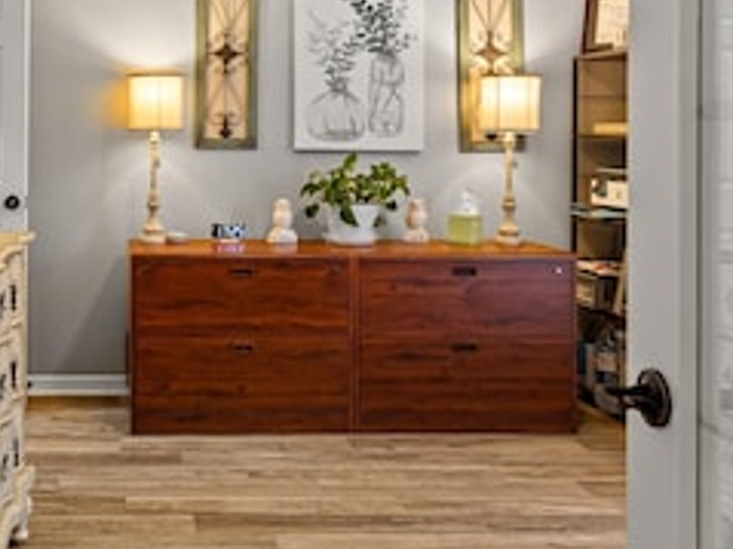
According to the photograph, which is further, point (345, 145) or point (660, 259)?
point (345, 145)

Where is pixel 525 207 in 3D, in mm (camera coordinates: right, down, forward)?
(716, -332, 5235)

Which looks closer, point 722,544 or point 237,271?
point 722,544

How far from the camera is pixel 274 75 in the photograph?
4.88m

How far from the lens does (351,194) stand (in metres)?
4.72

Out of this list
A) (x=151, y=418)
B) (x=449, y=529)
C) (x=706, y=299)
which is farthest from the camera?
(x=151, y=418)

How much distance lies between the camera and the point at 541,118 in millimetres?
5188

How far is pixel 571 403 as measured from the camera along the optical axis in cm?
469

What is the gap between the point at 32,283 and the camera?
15.4ft

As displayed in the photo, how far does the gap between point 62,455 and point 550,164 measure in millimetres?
2656

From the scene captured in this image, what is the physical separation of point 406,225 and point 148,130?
1254mm

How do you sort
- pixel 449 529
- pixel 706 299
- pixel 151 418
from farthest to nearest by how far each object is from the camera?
1. pixel 151 418
2. pixel 449 529
3. pixel 706 299

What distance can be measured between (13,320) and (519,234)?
301cm

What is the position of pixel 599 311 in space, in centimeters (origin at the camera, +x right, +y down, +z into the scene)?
(99, 14, 511)

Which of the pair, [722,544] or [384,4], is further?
[384,4]

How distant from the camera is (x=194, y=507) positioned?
139 inches

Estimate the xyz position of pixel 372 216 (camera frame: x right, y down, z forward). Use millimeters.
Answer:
(14, -262, 4765)

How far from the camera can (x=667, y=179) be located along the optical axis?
118 centimetres

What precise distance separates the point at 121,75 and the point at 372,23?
3.90ft

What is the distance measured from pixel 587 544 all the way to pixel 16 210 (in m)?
2.64

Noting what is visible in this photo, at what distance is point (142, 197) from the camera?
189 inches

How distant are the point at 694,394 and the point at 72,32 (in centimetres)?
402

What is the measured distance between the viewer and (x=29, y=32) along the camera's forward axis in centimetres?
452
